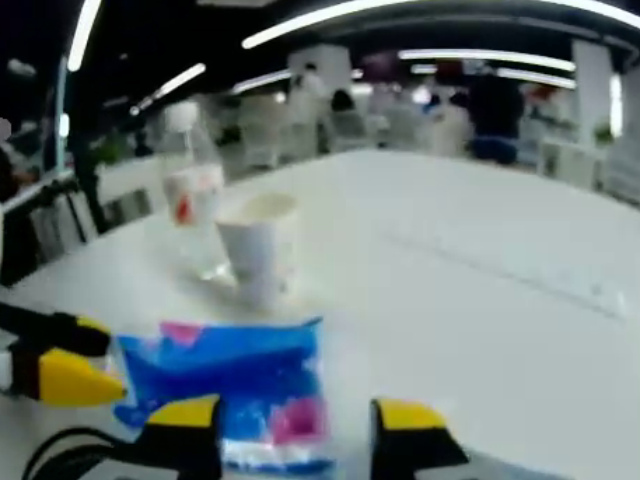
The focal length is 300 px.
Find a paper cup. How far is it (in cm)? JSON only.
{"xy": [258, 228], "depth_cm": 19.7}
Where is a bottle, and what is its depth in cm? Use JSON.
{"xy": [189, 158], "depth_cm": 24.0}
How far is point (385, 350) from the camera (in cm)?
18.6
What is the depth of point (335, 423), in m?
0.14
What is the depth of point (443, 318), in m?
0.20
